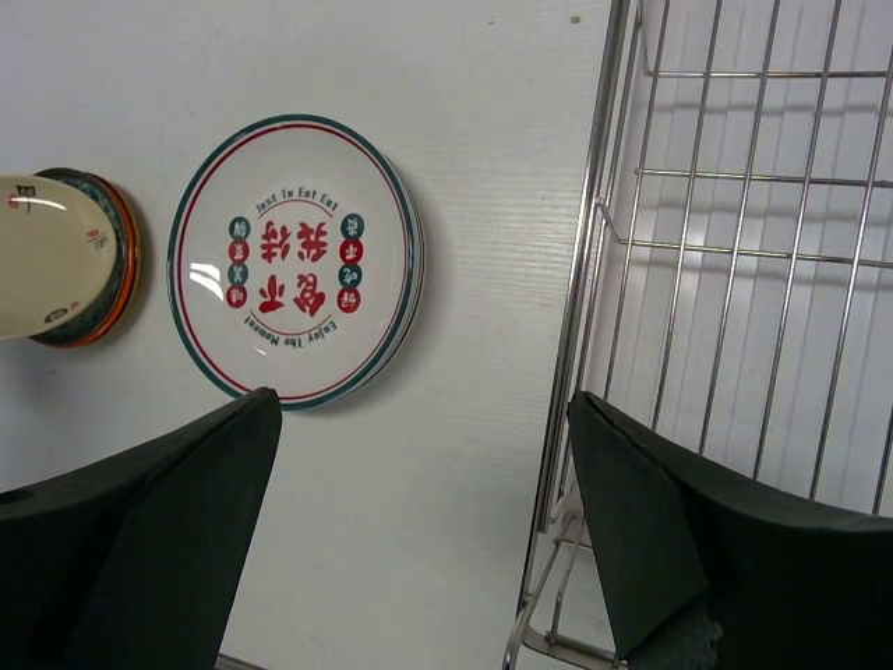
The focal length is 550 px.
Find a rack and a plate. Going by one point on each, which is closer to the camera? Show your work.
Rack: at (730, 303), depth: about 30.5 cm
Plate: at (296, 254), depth: about 38.4 cm
Comparison: 30.5 < 38.4
Answer: rack
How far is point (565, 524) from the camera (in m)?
0.344
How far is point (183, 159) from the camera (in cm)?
44.8
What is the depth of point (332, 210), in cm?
37.4
